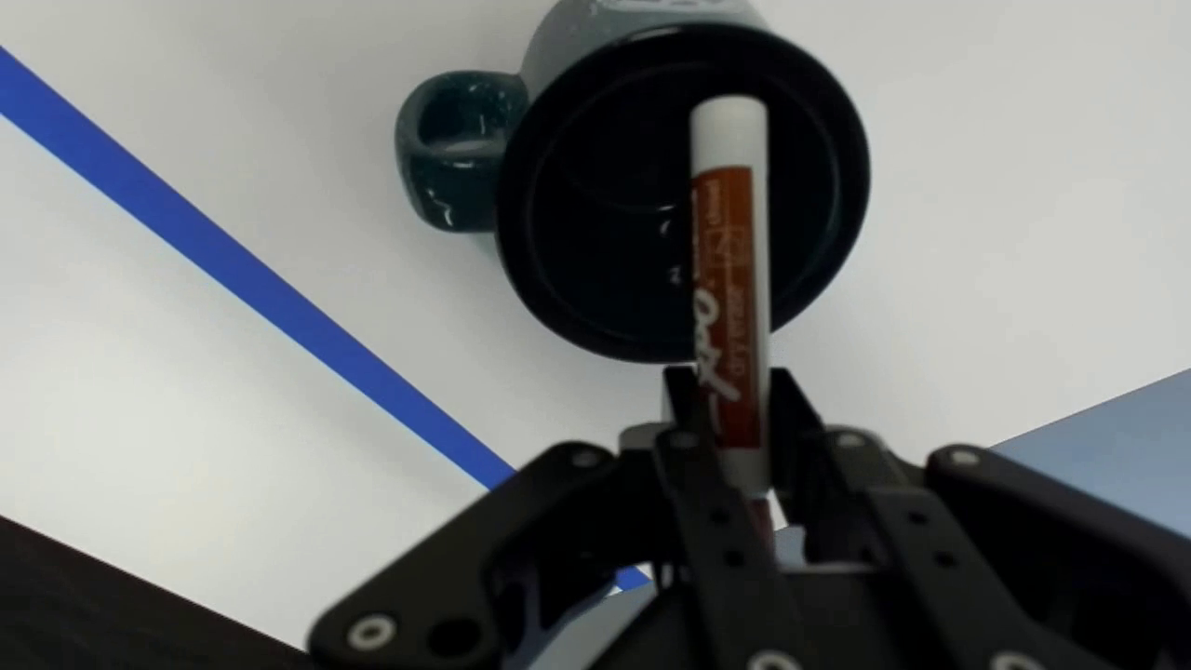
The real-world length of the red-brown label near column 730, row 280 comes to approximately 6 centimetres.
